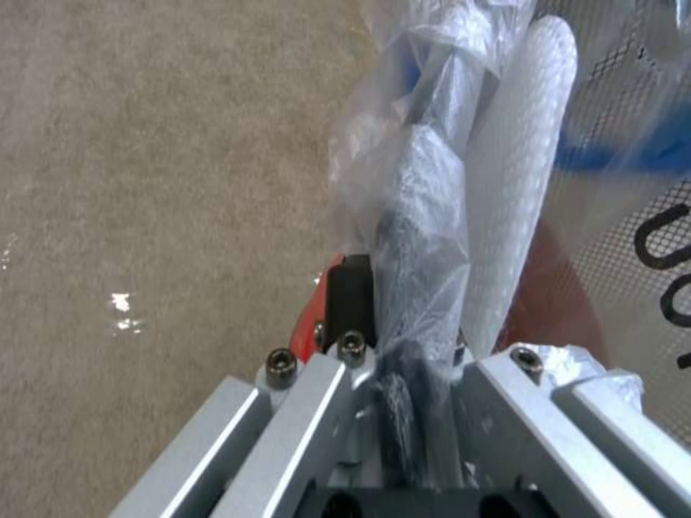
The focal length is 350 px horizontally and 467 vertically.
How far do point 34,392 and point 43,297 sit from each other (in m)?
0.082

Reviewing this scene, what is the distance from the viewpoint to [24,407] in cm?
35.3

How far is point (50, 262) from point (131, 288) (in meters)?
0.094

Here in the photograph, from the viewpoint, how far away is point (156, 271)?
437 millimetres

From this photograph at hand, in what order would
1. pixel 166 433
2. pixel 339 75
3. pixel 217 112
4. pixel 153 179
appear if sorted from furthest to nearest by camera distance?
pixel 339 75 → pixel 217 112 → pixel 153 179 → pixel 166 433

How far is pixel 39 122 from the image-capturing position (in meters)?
0.479

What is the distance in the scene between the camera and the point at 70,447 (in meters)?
0.349

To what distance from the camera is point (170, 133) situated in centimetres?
51.9

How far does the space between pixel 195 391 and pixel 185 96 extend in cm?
35.2

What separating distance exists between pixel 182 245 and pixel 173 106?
0.625 feet

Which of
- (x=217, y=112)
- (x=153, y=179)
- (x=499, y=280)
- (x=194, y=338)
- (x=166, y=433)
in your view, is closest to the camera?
(x=499, y=280)

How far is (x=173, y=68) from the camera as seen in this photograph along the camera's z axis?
56.4 centimetres

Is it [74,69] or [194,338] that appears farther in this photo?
[74,69]

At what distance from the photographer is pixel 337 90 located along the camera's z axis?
2.063 feet

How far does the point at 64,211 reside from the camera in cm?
43.9

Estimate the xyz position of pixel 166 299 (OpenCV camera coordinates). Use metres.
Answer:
(-0.217, 0.038, 0.427)

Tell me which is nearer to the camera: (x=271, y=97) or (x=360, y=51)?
(x=271, y=97)

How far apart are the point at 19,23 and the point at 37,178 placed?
232mm

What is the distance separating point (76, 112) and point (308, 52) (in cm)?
37.3

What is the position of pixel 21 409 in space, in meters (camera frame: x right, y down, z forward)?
(-0.327, 0.114, 0.352)

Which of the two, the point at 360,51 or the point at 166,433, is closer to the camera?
the point at 166,433

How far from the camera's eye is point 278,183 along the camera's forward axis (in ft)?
1.730

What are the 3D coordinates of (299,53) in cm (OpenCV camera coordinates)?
(-8.2, -28.1, 64.1)
